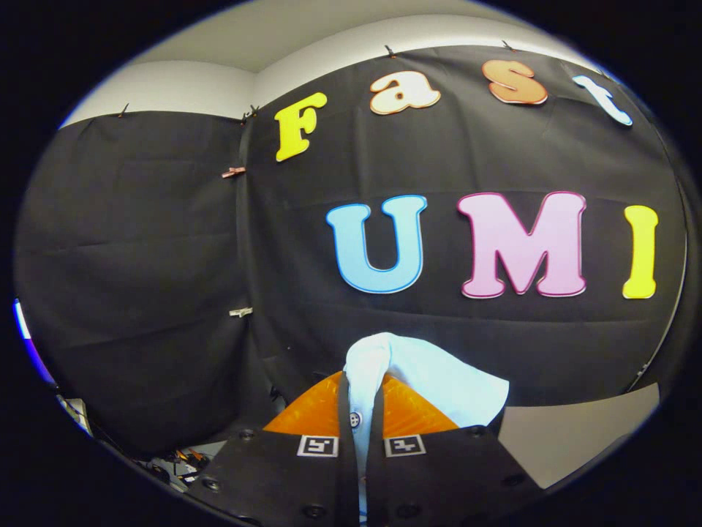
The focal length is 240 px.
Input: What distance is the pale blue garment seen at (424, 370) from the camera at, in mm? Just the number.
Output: 129
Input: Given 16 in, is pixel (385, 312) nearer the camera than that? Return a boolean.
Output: false
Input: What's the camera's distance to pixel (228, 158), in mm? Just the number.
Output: 950
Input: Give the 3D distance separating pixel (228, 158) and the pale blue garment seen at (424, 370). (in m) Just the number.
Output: 1.236
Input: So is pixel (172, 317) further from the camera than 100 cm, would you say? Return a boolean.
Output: false
